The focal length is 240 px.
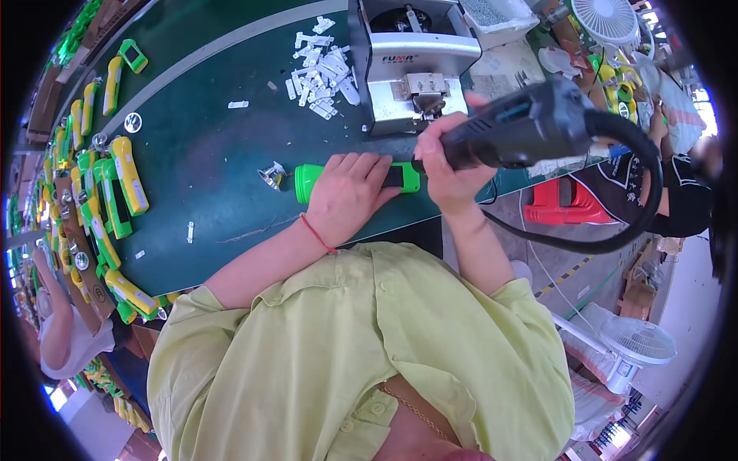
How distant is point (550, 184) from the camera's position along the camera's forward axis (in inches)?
37.60

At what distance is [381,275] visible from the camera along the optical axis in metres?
0.246

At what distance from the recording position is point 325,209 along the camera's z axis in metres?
0.257

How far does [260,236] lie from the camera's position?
0.330m

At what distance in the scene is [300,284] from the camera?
0.226 metres

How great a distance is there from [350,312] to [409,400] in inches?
3.64

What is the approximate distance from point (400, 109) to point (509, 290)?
271mm

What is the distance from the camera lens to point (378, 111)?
0.243 m

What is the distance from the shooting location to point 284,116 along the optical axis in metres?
0.305

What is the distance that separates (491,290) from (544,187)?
1094mm

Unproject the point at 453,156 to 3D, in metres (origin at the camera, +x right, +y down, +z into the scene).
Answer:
(0.073, -0.058, 0.183)

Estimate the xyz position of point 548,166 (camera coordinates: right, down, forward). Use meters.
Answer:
(0.356, -0.116, 0.351)

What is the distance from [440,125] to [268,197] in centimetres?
25.2

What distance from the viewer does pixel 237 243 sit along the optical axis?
329mm

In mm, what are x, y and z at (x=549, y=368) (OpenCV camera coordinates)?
(183, 143, 149)

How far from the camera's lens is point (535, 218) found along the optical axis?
105.0 centimetres

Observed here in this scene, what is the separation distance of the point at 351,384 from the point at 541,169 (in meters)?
0.459
